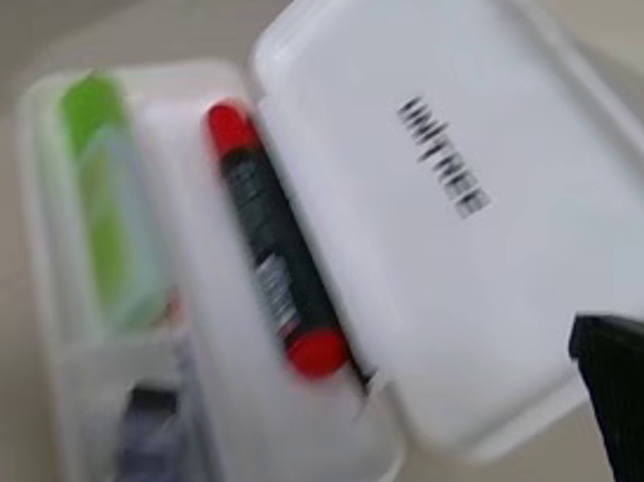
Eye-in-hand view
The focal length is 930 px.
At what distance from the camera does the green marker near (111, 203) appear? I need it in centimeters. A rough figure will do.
28cm
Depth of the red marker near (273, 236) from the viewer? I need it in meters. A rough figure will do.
0.28m
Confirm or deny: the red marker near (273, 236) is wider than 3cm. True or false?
false
